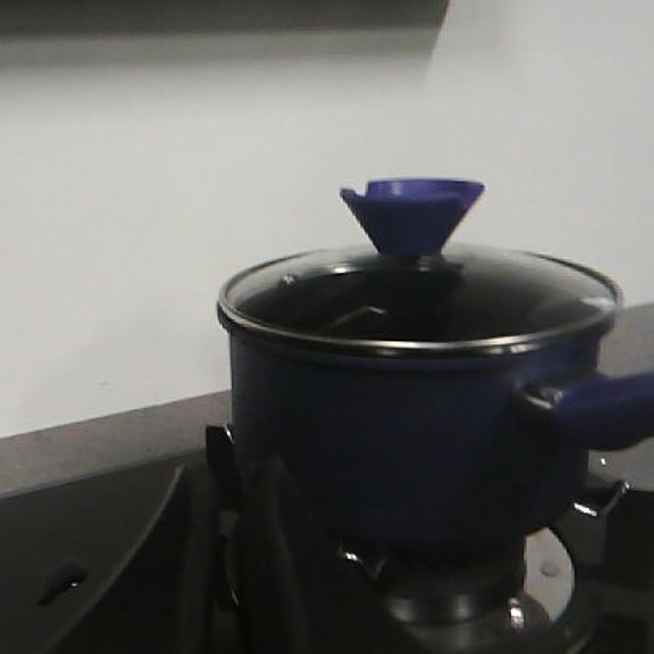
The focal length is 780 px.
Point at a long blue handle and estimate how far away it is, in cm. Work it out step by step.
Position in the image: (603, 413)
Opposite edges: (642, 373), (651, 436)
Size in pixels = √((651 - 642)² + (436 - 373)²) = 64 px
Physical size ≈ 2.1 cm
Distance from the camera = focal length × physical size / size in pixels = 780 × 2.1 / 64 = 25.6 cm
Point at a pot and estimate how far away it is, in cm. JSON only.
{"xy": [413, 370], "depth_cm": 27.5}
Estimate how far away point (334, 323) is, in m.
0.298
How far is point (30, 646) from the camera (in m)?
0.360
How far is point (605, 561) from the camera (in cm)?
38.6
